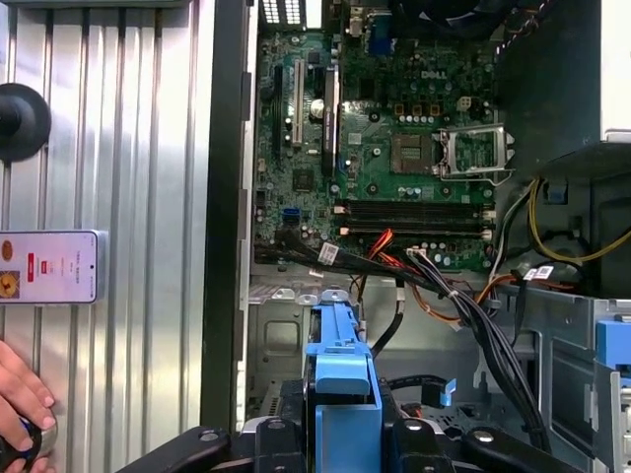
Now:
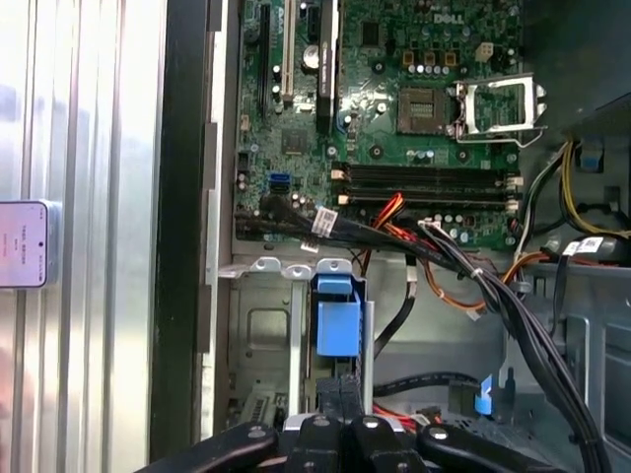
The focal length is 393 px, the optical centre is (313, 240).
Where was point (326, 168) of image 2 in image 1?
[330, 203]
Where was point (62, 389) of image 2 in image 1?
[108, 388]
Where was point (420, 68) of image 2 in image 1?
[409, 118]
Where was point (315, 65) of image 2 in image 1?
[321, 116]
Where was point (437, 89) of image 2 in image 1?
[424, 135]
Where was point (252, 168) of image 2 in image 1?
[268, 204]
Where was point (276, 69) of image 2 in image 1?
[288, 120]
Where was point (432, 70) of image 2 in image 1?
[419, 119]
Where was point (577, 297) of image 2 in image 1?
[534, 314]
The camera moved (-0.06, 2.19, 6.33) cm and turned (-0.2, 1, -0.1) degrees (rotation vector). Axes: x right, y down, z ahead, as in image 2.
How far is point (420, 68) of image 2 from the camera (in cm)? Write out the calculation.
Same point in image 1: (409, 118)
Lens distortion: small
Corrected for the turn = (409, 118) rotated by (0.2, -1, 0.1) degrees = (402, 117)
Parallax in y = 117 - 68 = 49 px
Pixels from centre = 117 - 240 = -123 px
Depth = (focal length × move down - pixels from centre × move ahead) / parallax = (393 × 2.19 - (-123) × 6.33) / 49 = (860.67 - (-778.59)) / 49 = 1639.26 / 49 = 33.5 cm
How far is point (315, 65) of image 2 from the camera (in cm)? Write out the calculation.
Same point in image 1: (321, 116)
Lens distortion: small
Corrected for the turn = (321, 116) rotated by (0.2, -1, 0.1) degrees = (314, 115)
Parallax in y = 115 - 65 = 50 px
Pixels from centre = 115 - 240 = -125 px
Depth = (focal length × move down - pixels from centre × move ahead) / parallax = (393 × 2.19 - (-125) × 6.33) / 50 = (860.67 - (-791.25)) / 50 = 1651.92 / 50 = 33.0 cm
